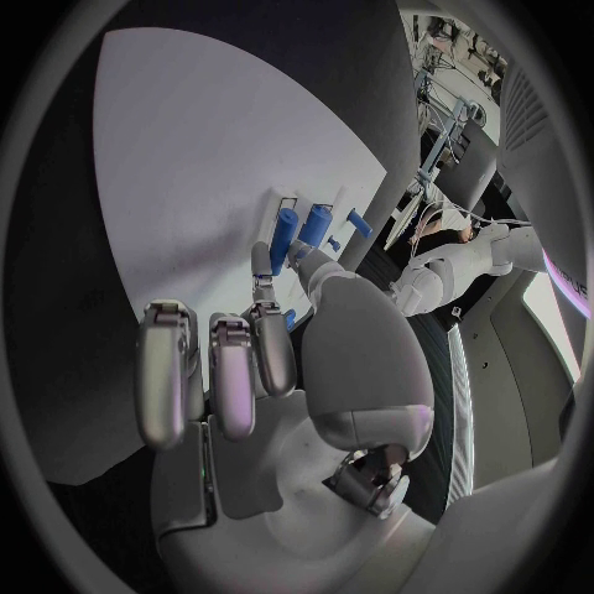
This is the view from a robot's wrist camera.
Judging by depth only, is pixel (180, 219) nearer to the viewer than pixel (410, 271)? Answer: Yes
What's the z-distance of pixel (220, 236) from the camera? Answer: ~11.8 cm
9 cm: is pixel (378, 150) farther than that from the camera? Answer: Yes
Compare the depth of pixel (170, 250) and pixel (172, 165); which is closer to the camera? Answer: Pixel (172, 165)
